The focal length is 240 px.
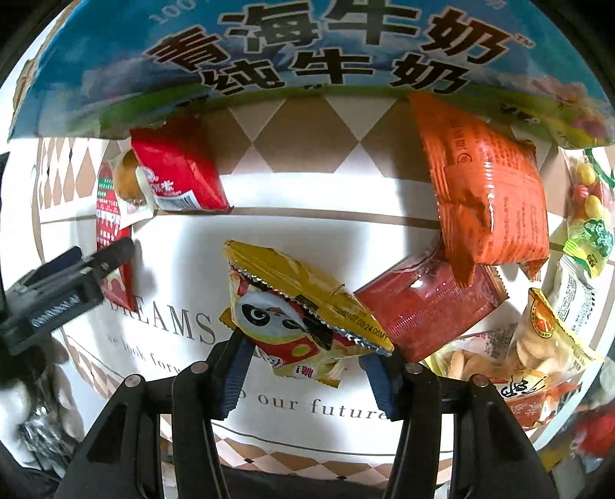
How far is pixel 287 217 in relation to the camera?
128 mm

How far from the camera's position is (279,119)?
0.11 m

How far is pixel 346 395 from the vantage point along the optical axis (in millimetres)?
157

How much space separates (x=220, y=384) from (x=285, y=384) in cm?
10.9

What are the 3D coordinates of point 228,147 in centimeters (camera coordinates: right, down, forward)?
(-4.4, -6.5, 12.0)

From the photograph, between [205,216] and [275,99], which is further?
[205,216]

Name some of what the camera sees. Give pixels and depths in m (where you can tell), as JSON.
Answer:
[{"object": "yellow panda snack bag", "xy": [300, 307], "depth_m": 0.080}, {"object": "orange packet", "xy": [488, 191]}, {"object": "red translucent packet", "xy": [427, 303]}, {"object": "blue-green milk carton box", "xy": [307, 50]}, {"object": "red sachet", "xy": [112, 234], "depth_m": 0.149}]

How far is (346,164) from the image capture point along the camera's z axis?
0.11 m

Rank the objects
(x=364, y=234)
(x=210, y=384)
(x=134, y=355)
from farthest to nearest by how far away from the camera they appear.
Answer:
(x=134, y=355), (x=364, y=234), (x=210, y=384)

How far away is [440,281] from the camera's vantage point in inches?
4.25

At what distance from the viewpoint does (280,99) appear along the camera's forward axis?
107 millimetres

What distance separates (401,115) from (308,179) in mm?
62

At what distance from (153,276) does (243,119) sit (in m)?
0.14

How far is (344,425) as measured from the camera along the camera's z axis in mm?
168

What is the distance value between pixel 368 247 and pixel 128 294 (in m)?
0.19

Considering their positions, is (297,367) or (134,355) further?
(134,355)

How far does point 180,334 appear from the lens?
17.0 cm

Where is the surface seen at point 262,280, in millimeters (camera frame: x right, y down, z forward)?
(-15, 7, 82)
